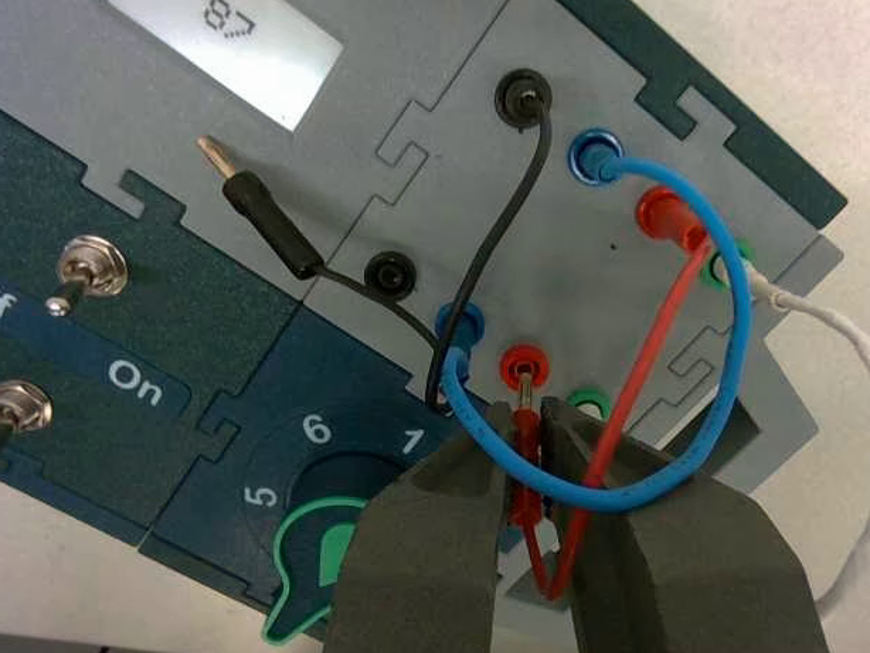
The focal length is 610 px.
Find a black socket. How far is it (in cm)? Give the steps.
Pixel: (388, 274)
Edges: (368, 262), (414, 284)
Span in the image = sqrt((414 - 368)^2 + (284 - 262)^2) = 51 px
Physical span: about 1.3 cm
Depth = focal length * physical span / span in the image = 610 * 1.3 / 51 = 15.5 cm
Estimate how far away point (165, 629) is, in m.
0.336
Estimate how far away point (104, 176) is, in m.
0.152
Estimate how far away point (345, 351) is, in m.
0.171
